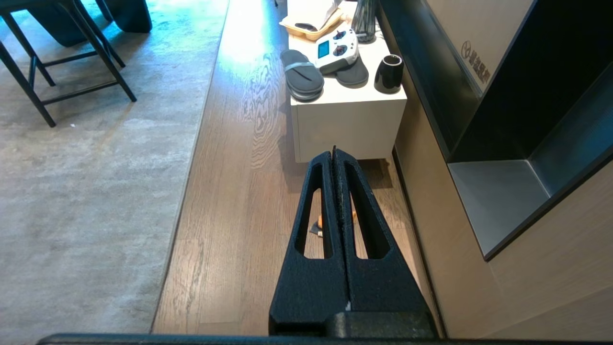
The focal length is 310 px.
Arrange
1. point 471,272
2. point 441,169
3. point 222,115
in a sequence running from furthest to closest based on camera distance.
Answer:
point 222,115 > point 441,169 > point 471,272

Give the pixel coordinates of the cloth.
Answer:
(316, 225)

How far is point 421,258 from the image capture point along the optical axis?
3.593 ft

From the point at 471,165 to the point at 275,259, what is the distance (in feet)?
2.350

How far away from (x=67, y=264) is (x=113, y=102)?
92.6 cm

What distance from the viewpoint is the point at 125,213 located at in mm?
1233

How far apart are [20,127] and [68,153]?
0.383 meters

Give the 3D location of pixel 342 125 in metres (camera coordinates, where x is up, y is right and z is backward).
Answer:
(0.169, 0.134, -1.094)

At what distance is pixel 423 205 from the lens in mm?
1056

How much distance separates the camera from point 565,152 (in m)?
0.784

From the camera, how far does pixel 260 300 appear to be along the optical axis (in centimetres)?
102.2

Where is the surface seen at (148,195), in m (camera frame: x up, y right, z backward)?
(-0.096, -0.658, -1.286)

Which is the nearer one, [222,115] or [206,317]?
[206,317]

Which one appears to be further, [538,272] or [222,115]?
[222,115]

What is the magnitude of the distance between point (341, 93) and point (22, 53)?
88.48 inches

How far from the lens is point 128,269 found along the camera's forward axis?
109.4cm

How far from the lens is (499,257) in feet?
2.270

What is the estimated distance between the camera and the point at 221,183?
132.0cm
